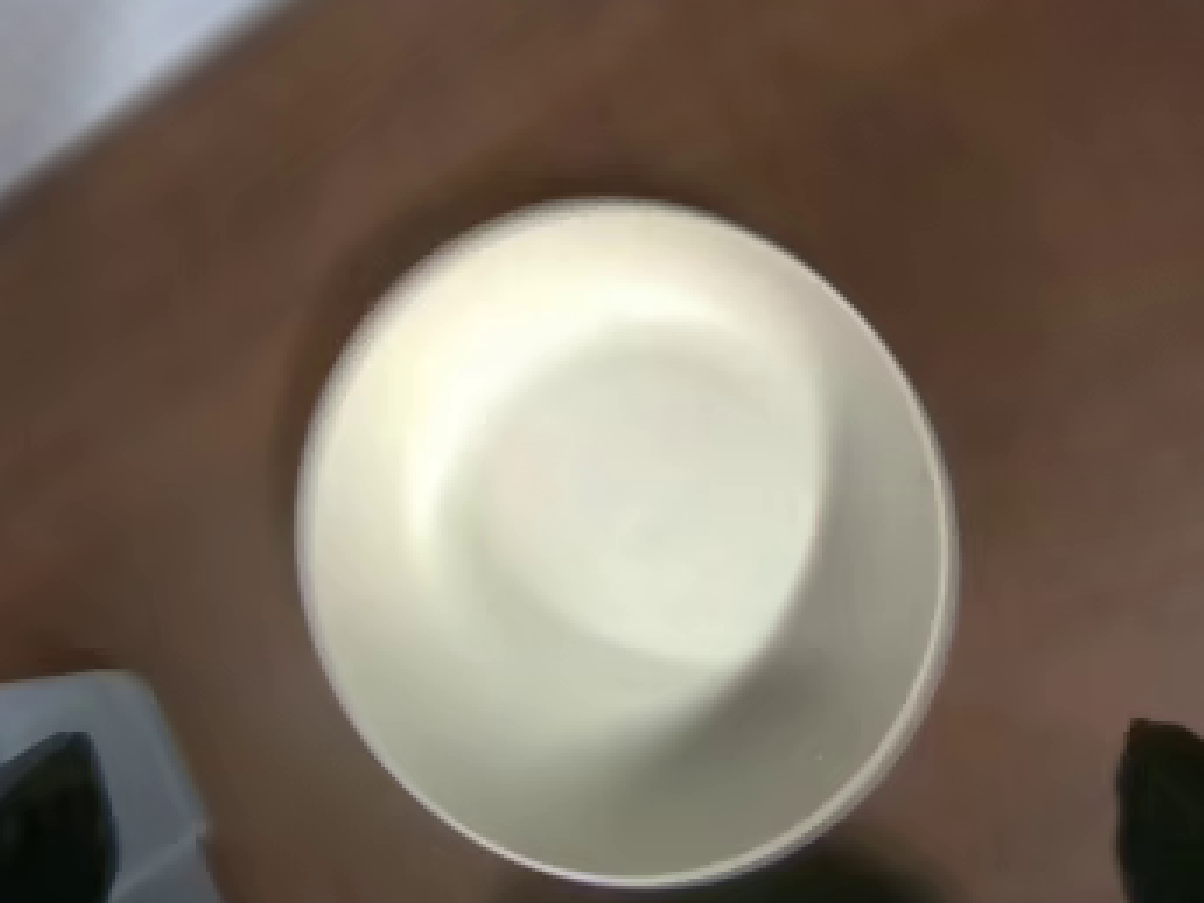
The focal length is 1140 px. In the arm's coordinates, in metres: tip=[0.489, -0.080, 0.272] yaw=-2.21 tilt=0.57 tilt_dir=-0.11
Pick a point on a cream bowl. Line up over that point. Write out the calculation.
Cream bowl: pixel (624, 537)
Spot straight below the gripper: (858, 536)
Gap right in the image ≈ -0.078 m
Gap up in the image ≈ -0.003 m
Image right, in the arm's axes = (cos(yaw), sin(yaw)) = (cos(-2.21), sin(-2.21)) = (-0.597, -0.803)
Image up, in the arm's axes = (-sin(yaw), cos(yaw)) = (0.803, -0.597)
Move = gap right × image right + gap up × image up = -0.078 × (-0.597, -0.803) + (-0.003) × (0.803, -0.597) = (0.044, 0.064) m
Goal = tip + move = (0.489, -0.080) + (0.044, 0.064) = (0.533, -0.016) m
Distance to move = √(0.044² + 0.064²) = 0.078 m
Lined up to begin with (within 0.02 m)? 0.078 ≥ 0.02, so no
